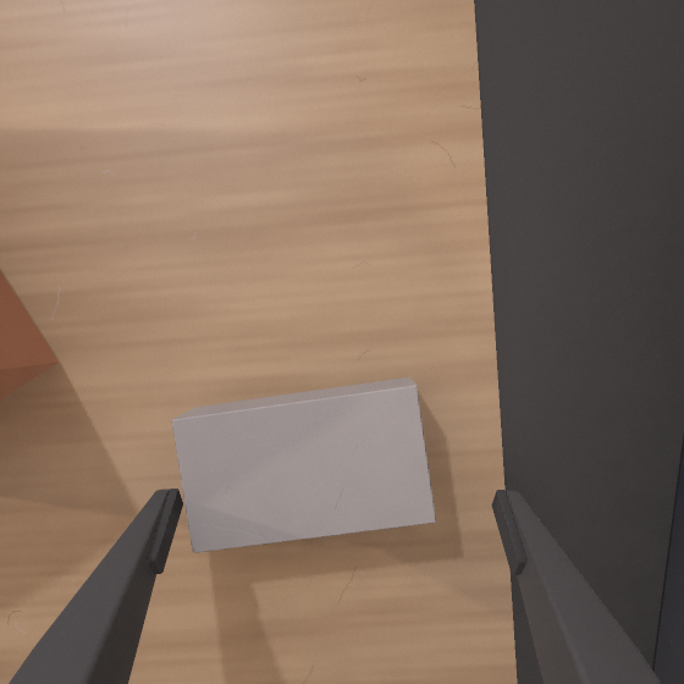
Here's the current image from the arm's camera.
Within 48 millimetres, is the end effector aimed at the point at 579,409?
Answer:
No
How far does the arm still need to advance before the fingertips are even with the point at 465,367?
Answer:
28 millimetres
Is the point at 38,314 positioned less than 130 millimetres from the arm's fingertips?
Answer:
Yes
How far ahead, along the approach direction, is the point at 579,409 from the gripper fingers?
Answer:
21 millimetres
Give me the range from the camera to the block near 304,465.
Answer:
119 millimetres
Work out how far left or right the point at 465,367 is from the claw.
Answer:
Right: 36 millimetres
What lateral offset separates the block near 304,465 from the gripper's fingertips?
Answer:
Left: 8 millimetres
